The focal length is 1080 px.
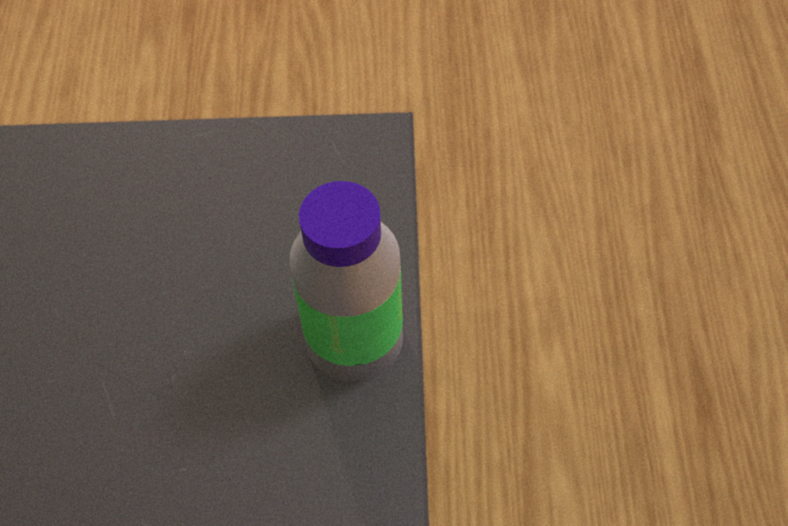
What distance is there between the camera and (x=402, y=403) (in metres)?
0.46

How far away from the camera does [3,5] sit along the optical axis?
1646mm

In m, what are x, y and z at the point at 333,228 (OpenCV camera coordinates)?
(-0.022, -0.012, 0.392)

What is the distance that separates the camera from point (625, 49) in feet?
5.13

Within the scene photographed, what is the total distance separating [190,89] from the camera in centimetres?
154.6

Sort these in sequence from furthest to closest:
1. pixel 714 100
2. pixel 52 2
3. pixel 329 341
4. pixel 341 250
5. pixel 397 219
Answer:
pixel 52 2 → pixel 714 100 → pixel 397 219 → pixel 329 341 → pixel 341 250

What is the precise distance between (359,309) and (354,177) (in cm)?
12.5

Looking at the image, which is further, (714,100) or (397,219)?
(714,100)

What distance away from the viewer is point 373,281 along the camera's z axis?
40.7cm

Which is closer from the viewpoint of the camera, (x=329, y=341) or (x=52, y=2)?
(x=329, y=341)

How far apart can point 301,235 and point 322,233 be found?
0.072ft

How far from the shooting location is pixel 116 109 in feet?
5.01

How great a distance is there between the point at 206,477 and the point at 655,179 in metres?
1.10

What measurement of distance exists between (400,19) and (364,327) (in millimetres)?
1245

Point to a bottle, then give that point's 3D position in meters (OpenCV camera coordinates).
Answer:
(347, 283), at (-0.017, 0.008, 0.404)

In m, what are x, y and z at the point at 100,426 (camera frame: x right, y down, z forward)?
(-0.125, 0.069, 0.457)

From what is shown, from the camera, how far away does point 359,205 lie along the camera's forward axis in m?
0.40

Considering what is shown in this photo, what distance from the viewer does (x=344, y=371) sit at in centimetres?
45.8
